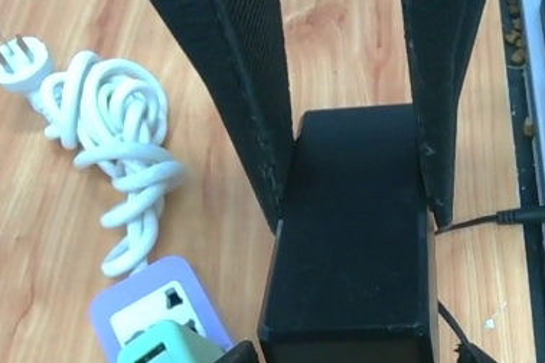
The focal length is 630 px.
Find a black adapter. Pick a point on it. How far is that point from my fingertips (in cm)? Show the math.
Where the fingertips would meet: pixel (354, 350), depth ≈ 14.9 cm
Black adapter: pixel (348, 310), depth ≈ 10.5 cm
Ahead = object depth - fingertip depth = 10.5 - 14.9 = -4.4 cm
Right of the fingertips ≈ -0.1 cm
Down from the fingertips ≈ -1.2 cm
Straight-line distance = sqrt(ahead^2 + right^2 + down^2) = sqrt((-4.4)^2 + (-0.1)^2 + (-1.2)^2) = 4.6 cm
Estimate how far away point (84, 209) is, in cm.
33.9
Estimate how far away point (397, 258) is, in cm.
11.2
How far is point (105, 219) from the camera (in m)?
0.299
